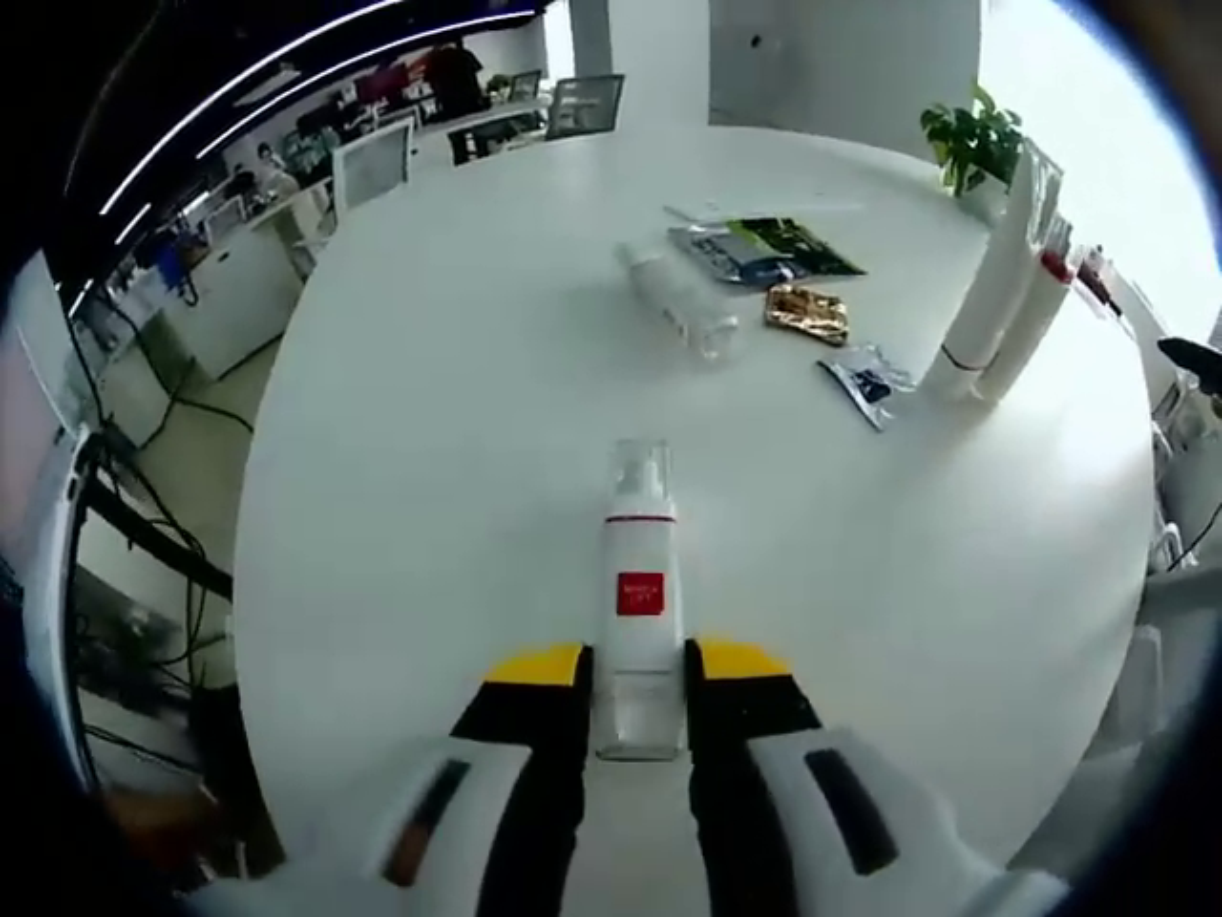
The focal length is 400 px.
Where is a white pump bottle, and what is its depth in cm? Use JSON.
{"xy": [640, 621], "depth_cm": 11.2}
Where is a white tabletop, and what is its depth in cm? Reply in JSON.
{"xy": [419, 423], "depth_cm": 22.1}
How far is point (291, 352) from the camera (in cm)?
29.5
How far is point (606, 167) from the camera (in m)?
0.494
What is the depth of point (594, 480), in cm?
19.1
